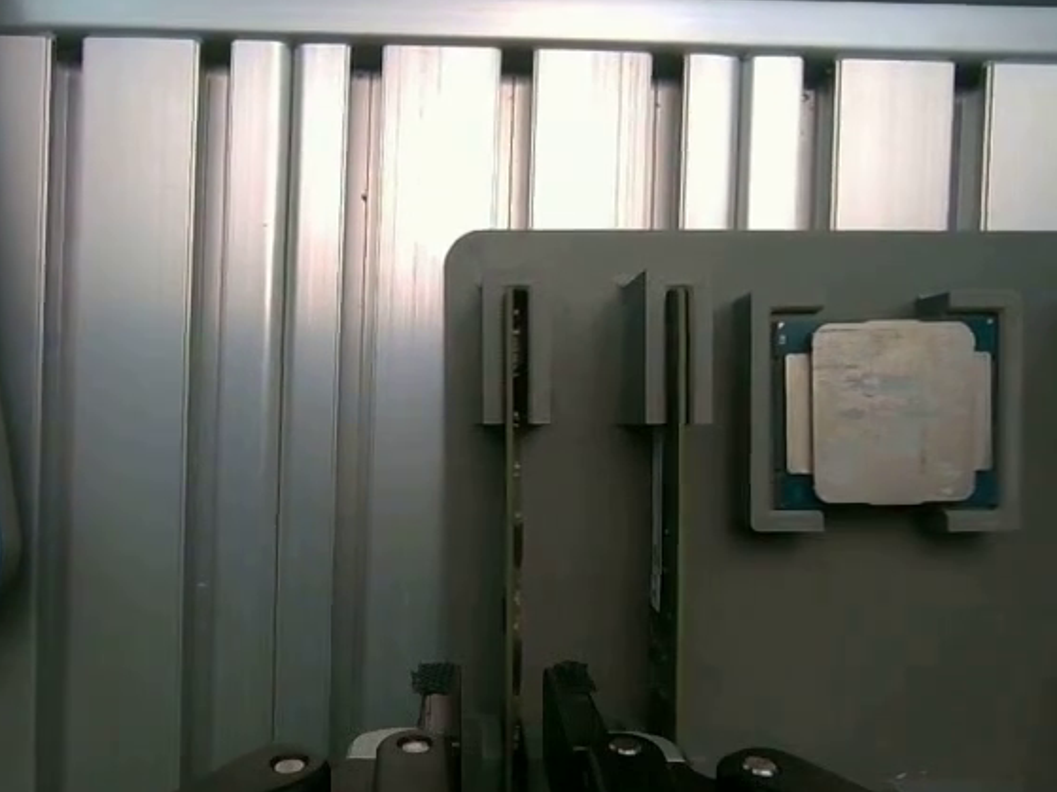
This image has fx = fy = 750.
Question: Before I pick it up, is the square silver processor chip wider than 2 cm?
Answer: Yes.

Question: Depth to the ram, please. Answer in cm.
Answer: 16.9

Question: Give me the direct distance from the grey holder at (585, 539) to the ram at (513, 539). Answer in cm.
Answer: 2.8

